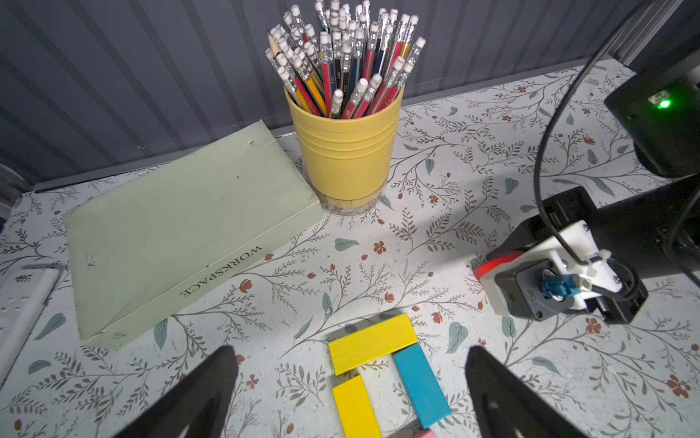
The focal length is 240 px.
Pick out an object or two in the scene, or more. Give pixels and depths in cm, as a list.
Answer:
- yellow cup (344,151): 23.5 cm

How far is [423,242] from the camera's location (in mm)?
321

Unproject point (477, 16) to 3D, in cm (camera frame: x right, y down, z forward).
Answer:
(21.5, -31.7, 41.2)

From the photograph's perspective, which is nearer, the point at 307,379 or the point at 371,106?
the point at 371,106

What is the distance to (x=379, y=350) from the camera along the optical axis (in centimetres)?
24.9

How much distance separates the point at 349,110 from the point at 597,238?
21.6cm

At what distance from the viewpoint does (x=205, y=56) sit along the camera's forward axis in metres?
0.349

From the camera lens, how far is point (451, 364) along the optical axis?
0.253 meters

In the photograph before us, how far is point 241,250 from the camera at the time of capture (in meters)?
0.285

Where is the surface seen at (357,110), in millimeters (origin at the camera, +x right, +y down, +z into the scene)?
(7, -81, 198)

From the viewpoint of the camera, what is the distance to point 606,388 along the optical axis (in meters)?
0.239

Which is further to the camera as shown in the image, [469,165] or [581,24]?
[581,24]

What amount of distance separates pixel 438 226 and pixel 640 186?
306 millimetres

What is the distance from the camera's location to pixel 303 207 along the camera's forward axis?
0.304m

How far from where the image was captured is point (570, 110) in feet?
1.427

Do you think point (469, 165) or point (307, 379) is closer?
point (307, 379)

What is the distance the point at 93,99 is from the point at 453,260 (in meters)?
0.541

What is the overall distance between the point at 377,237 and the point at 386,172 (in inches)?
3.15
